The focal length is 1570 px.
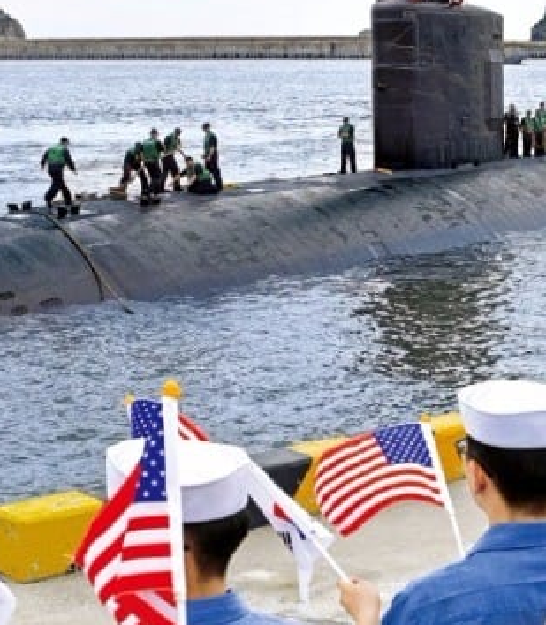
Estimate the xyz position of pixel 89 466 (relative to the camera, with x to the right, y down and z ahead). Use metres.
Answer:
(-1.68, 1.42, 14.37)

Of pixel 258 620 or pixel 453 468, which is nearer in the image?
pixel 258 620

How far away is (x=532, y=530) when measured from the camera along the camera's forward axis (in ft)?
12.5

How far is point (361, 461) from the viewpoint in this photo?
18.1ft

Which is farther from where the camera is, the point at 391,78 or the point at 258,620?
the point at 391,78

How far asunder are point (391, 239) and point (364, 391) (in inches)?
274

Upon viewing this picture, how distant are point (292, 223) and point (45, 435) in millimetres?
8955

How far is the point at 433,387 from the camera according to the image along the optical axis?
17.6 metres

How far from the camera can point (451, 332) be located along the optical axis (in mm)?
20478

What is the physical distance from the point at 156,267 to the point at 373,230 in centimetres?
447

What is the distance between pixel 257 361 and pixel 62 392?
2.83m

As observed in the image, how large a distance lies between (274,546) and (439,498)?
11.2ft

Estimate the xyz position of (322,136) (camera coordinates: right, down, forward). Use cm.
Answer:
(245, -866, 7805)

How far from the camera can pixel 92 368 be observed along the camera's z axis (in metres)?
17.8

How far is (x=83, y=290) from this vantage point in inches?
780

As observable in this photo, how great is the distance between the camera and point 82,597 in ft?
25.7

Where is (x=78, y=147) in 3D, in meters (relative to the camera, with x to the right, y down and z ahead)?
(-8.50, -7.21, 69.67)

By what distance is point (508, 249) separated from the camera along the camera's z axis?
25.5 m

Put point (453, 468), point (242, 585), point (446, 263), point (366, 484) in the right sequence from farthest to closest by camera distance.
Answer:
point (446, 263) → point (453, 468) → point (242, 585) → point (366, 484)

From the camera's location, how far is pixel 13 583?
26.5 ft

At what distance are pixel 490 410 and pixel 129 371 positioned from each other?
45.7 ft

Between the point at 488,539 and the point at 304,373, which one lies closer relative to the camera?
the point at 488,539

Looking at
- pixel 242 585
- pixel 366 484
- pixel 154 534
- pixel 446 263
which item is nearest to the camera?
pixel 154 534
